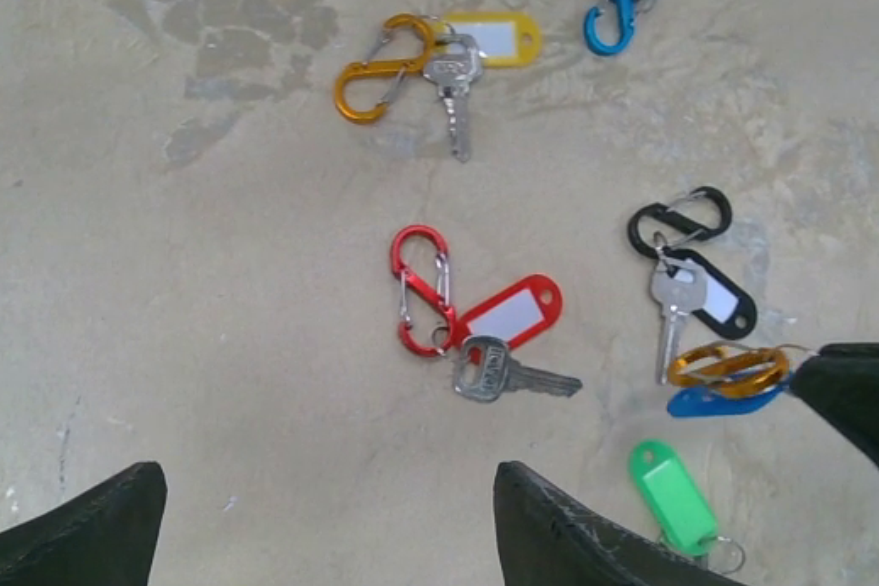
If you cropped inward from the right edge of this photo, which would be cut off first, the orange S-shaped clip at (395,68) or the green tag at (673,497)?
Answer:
the green tag
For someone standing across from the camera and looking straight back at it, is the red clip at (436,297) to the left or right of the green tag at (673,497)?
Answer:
right
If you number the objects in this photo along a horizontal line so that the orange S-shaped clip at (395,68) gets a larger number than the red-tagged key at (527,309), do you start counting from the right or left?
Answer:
right
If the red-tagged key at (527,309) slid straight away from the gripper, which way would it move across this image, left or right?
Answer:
right
